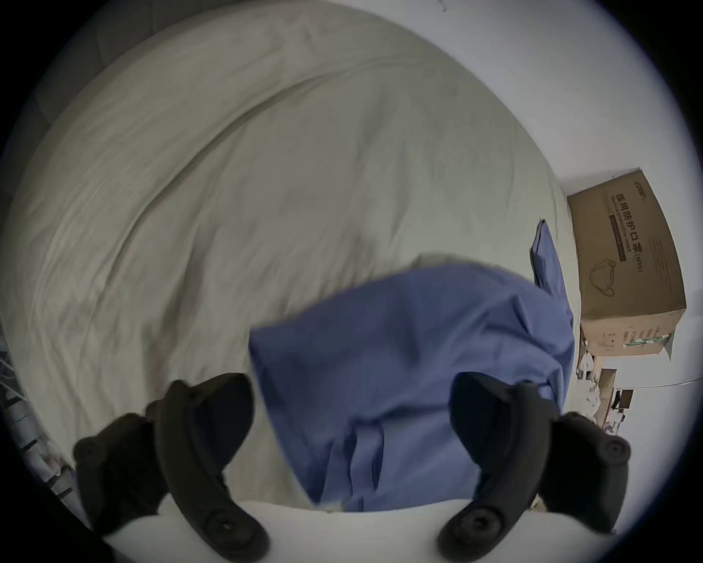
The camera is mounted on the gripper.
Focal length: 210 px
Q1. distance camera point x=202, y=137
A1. around 10.1 cm

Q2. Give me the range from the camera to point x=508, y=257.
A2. around 20.1 cm

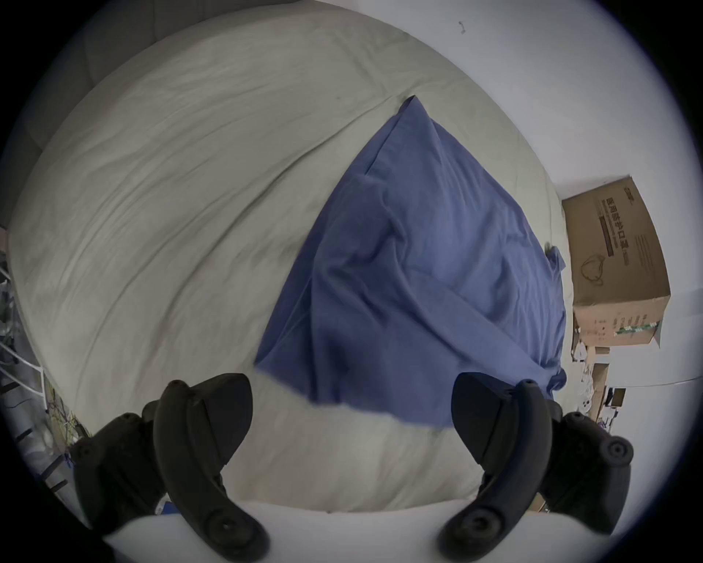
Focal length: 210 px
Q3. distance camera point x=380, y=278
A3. around 15.8 cm

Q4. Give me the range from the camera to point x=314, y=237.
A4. around 14.5 cm

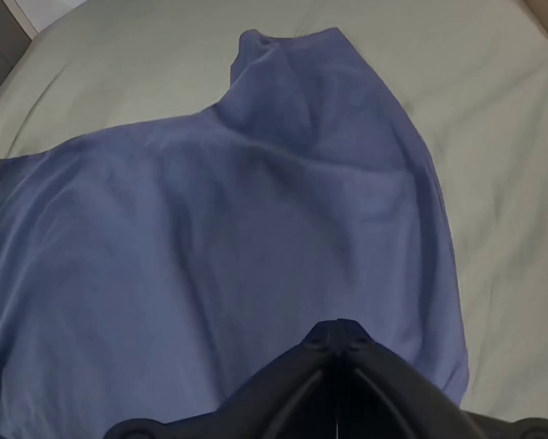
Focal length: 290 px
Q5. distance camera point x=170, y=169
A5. around 25.4 cm

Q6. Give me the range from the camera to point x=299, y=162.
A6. around 22.4 cm

